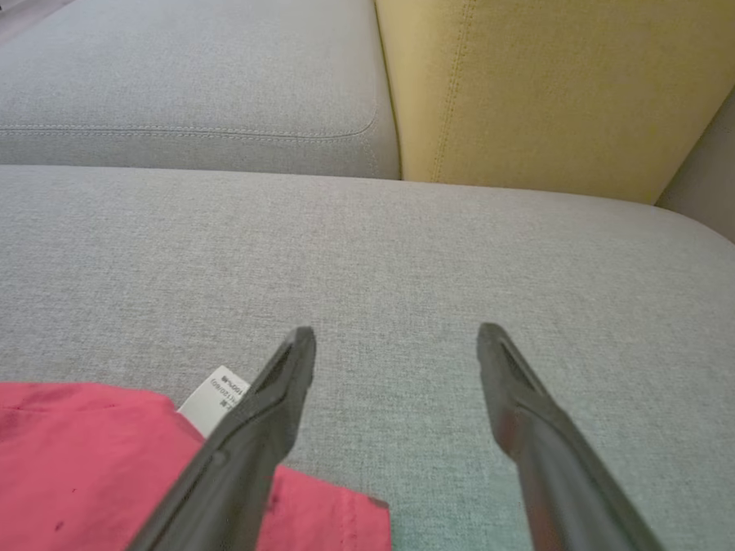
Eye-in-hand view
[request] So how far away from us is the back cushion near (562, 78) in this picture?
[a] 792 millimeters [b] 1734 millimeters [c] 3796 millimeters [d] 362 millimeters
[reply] [d] 362 millimeters
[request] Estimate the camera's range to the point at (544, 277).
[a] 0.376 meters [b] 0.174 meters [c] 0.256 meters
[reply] [c] 0.256 meters
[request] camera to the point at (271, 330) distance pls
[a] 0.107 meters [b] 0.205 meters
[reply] [b] 0.205 meters
